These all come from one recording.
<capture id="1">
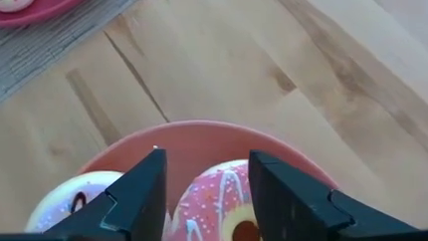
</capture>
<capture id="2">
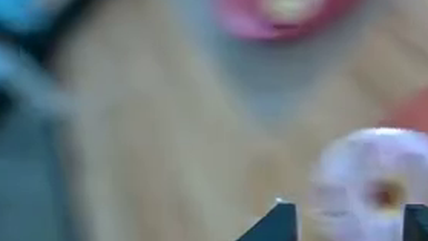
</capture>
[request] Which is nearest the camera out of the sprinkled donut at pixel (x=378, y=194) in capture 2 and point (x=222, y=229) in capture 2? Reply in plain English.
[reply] That's the sprinkled donut at pixel (x=378, y=194) in capture 2.
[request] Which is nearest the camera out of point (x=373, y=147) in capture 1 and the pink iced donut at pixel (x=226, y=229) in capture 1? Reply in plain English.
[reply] That's the pink iced donut at pixel (x=226, y=229) in capture 1.
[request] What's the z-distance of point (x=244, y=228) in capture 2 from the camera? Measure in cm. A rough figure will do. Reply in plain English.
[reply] About 39 cm.
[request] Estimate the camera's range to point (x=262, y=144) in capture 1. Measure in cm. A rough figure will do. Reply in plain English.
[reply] Its depth is about 19 cm.
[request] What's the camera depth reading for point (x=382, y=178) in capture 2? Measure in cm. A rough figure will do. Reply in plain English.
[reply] Roughly 28 cm.
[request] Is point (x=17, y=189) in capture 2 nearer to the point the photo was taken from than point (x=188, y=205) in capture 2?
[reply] No
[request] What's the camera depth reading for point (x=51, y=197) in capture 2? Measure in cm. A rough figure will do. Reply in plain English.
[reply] Maybe 62 cm.
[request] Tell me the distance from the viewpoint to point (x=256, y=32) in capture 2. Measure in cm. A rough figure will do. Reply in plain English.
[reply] 44 cm from the camera.
